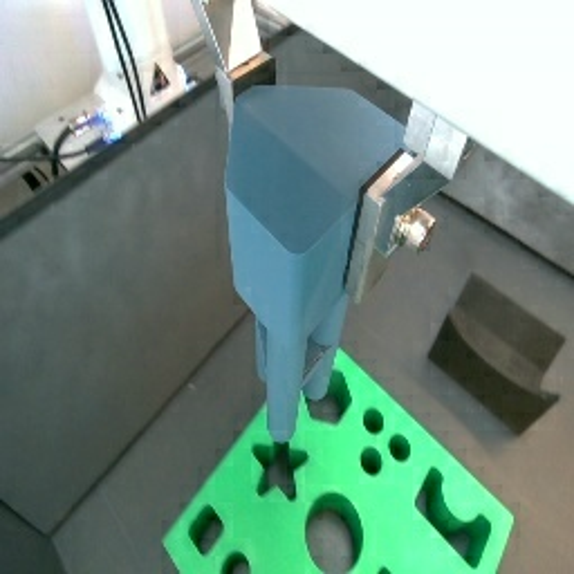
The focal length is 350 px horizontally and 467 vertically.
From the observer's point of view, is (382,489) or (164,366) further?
(164,366)

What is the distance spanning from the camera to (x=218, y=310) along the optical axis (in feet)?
1.521

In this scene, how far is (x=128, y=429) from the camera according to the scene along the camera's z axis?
0.405m

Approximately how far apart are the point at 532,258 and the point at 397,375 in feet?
0.897

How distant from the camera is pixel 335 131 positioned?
5.83 inches

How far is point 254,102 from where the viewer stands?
0.148 m

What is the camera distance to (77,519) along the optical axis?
0.374m

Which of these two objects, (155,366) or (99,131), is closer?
(155,366)

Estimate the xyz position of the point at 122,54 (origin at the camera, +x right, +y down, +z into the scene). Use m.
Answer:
(-0.221, -0.246, 0.486)

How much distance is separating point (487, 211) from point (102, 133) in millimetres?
672

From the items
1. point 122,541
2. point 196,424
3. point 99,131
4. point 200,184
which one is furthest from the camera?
point 99,131

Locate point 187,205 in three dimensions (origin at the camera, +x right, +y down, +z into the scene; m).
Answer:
(-0.116, -0.079, 0.438)

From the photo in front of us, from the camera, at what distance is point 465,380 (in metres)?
0.424

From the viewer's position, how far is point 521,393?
373 mm

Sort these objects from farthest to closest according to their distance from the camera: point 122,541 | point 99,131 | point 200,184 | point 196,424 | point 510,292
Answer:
point 99,131 → point 510,292 → point 200,184 → point 196,424 → point 122,541

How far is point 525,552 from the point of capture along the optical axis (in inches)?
13.83

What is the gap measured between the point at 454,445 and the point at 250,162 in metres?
0.380

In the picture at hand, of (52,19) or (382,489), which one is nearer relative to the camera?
(382,489)

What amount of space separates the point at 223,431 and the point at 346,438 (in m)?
0.147

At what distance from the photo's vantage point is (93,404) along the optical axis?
383 millimetres

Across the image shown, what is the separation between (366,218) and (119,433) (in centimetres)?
37.3

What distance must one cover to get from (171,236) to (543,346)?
18.53 inches

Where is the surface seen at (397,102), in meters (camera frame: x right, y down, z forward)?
(0.210, -0.252, 0.624)
